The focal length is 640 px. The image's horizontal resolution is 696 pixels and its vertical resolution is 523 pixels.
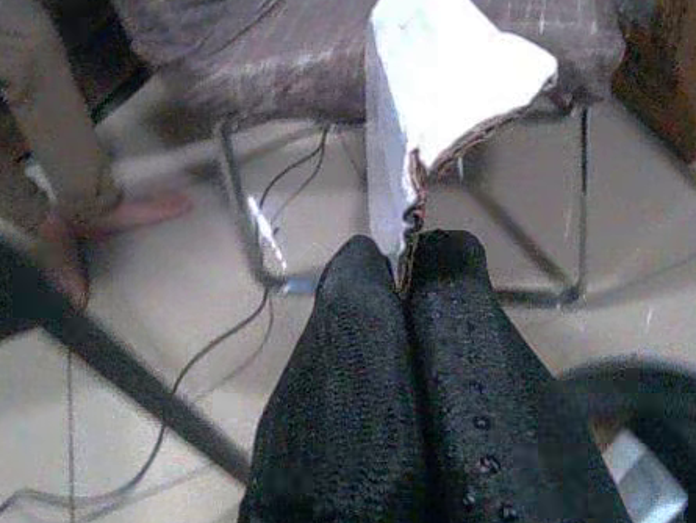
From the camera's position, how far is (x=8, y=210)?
3.271ft

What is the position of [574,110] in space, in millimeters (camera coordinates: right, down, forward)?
(211, -140, 586)

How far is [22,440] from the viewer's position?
91.1 cm

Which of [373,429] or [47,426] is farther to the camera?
[47,426]

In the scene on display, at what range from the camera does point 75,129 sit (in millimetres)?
905

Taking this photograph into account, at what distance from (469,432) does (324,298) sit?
2.4cm

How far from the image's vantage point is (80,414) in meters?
0.91

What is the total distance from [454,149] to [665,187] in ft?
3.01

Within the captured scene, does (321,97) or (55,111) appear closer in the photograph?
(321,97)

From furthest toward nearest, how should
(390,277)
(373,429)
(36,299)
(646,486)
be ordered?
(646,486) > (36,299) > (390,277) > (373,429)

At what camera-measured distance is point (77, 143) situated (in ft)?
3.00

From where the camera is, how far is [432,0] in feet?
0.35

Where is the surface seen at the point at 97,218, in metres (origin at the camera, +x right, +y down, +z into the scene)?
(-0.421, -0.072, 1.064)

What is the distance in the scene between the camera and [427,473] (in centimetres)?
6.2

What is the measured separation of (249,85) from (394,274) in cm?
56.6

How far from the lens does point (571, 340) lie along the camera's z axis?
806 millimetres

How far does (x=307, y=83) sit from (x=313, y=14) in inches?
3.54
